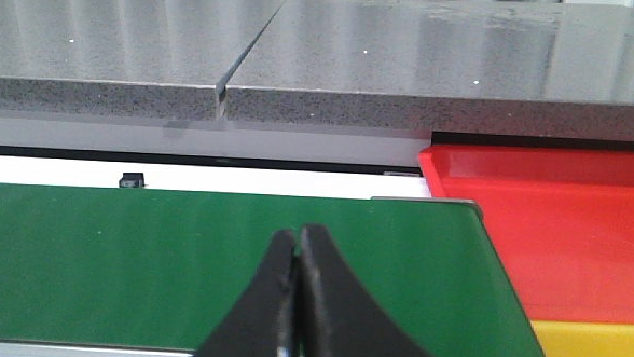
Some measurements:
> How far apart sideways are the gripper tips and the red tray located at (556, 222), and in what direction (metres)? Number only. Use signs: + is left.
-0.233
> How much farther forward along the approach axis is the red tray located at (556, 222) than the fingertips (metres)? Number only.
0.328
